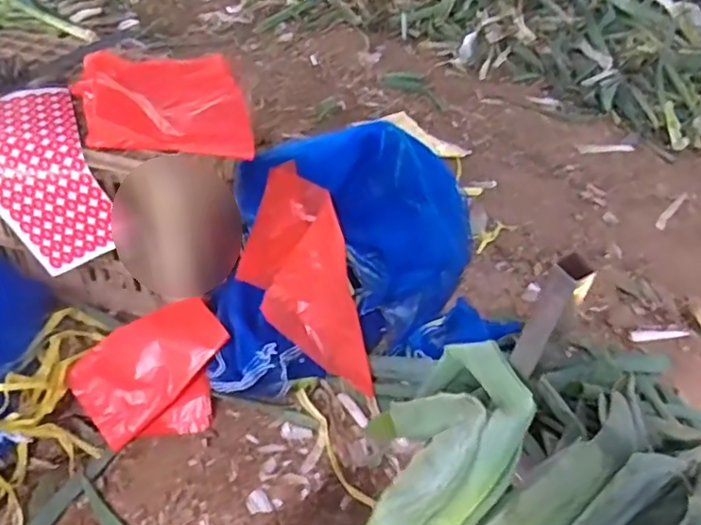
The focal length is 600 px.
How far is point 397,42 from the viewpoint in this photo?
6.307 feet

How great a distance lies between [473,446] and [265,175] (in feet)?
2.187

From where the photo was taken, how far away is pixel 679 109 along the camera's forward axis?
5.397 feet

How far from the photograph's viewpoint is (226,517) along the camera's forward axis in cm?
78.6

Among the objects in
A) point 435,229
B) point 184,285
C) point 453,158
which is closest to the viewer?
point 184,285

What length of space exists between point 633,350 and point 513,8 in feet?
3.926

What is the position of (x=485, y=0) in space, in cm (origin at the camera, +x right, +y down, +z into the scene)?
(41.8, -81.5, 187.4)

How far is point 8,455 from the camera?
793 mm

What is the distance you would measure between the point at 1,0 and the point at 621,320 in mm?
1728

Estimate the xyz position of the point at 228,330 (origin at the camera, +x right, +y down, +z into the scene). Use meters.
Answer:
(-0.177, 0.099, 0.873)

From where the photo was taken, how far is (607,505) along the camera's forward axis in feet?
1.858

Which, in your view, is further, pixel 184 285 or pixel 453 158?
pixel 453 158

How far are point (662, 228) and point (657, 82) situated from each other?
1.989 ft

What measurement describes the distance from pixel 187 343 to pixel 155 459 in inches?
6.50

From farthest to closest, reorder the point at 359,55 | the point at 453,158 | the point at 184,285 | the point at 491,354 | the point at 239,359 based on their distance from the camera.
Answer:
the point at 359,55
the point at 453,158
the point at 184,285
the point at 239,359
the point at 491,354

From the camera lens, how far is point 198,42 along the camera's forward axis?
5.965 feet

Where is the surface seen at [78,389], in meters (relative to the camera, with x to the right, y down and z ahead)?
(-0.383, 0.179, 0.850)

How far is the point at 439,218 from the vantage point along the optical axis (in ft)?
3.671

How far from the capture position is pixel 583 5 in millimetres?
1870

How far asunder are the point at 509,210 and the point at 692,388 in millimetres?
525

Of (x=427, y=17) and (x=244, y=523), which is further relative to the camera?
(x=427, y=17)

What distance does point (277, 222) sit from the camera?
974 millimetres

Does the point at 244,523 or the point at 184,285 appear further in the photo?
the point at 184,285
